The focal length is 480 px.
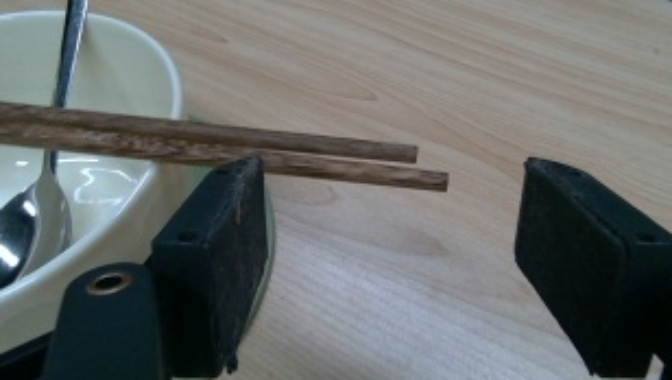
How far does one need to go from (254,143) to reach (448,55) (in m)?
0.182

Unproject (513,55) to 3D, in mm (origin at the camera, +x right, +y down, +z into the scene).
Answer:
(98, -74, 255)

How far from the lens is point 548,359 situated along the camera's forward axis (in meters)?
0.156

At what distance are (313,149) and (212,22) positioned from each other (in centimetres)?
21.3

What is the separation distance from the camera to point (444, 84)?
24.3 centimetres

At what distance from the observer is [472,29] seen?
0.271 m

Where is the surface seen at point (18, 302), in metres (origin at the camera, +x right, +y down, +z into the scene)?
(-0.068, 0.024, 0.105)

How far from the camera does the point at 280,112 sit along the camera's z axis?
0.770ft

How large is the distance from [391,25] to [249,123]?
0.360 ft

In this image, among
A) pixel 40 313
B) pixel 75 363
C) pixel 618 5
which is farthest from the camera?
pixel 618 5

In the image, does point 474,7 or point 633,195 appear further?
point 474,7

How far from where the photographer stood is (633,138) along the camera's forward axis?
0.701 feet

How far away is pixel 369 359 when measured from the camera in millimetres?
159

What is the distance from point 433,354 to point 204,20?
0.763 feet

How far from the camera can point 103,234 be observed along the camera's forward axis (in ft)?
0.367

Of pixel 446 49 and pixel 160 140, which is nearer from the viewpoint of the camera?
pixel 160 140

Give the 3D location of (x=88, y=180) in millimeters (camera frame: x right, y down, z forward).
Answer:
(-101, -4, 198)

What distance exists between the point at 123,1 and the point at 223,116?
13.7 cm

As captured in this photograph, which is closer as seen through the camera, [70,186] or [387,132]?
[70,186]

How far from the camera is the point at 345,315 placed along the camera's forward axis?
16.9 cm

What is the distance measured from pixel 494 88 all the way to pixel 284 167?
0.171 meters

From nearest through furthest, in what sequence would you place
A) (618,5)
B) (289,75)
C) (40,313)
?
(40,313), (289,75), (618,5)

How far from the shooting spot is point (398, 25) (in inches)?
10.90
